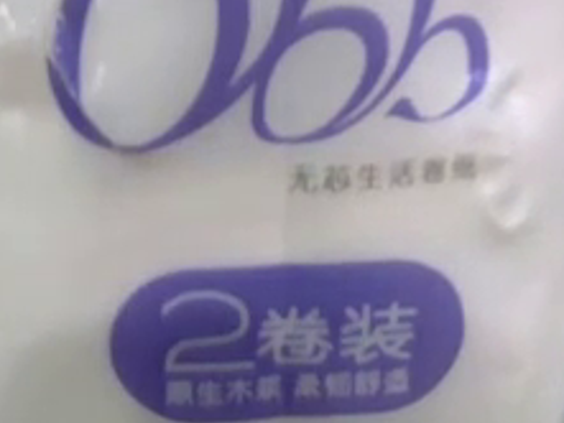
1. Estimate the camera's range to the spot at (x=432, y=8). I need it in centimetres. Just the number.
6.6
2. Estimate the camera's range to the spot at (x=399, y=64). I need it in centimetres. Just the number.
6.6
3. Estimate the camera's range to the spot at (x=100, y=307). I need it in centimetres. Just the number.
6.6
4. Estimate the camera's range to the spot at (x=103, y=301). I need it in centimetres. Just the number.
6.5
